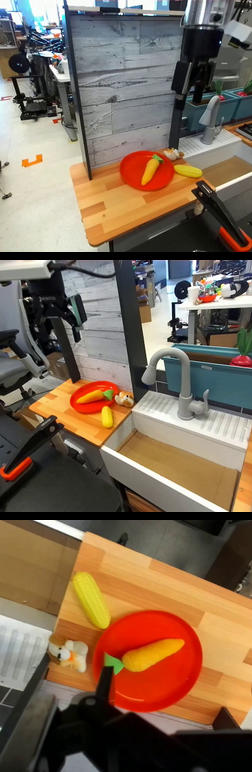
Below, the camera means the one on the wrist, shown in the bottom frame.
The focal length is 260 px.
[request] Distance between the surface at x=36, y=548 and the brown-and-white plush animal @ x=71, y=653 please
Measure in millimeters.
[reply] roughly 206 mm
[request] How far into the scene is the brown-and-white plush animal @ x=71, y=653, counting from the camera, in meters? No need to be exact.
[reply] That's 0.40 m.
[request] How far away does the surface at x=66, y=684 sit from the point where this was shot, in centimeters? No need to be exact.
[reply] Roughly 45 cm from the viewpoint.
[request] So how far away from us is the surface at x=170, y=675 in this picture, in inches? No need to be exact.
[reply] It's 18 in away.
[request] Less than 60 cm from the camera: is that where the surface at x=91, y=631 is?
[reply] yes
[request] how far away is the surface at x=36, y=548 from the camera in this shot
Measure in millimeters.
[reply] The surface at x=36, y=548 sits about 464 mm away.
